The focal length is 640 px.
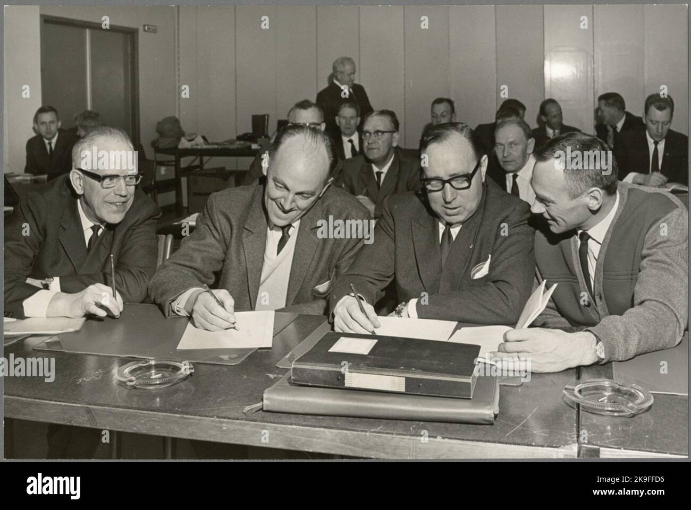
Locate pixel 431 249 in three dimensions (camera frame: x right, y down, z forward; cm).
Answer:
(34, -2, 252)

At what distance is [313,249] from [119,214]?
0.85 m

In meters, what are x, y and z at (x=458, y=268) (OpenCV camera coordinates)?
(0.44, 0.05, 2.49)

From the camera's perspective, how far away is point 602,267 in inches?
88.1

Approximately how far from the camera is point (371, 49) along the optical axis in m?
7.88

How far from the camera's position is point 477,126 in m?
7.63

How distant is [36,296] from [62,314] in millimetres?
138

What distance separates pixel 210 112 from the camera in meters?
8.70

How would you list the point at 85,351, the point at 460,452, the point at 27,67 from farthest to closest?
the point at 27,67 > the point at 85,351 > the point at 460,452

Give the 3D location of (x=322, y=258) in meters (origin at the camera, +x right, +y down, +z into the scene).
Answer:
(-0.10, 0.02, 2.65)

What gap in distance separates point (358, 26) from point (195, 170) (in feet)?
9.07

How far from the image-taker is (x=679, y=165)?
15.0 ft

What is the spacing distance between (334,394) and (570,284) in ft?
4.14

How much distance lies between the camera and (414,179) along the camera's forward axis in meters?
4.92

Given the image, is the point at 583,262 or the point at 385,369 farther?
the point at 583,262

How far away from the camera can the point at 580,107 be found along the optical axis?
286 inches

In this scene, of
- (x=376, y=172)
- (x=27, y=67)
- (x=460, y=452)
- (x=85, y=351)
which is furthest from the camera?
(x=27, y=67)

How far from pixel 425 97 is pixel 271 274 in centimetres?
578

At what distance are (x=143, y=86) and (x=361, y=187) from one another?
14.8 feet

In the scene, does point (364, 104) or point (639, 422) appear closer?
point (639, 422)

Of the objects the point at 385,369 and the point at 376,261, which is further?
the point at 376,261

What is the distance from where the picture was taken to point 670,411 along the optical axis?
134 centimetres

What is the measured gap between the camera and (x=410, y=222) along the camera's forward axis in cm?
255
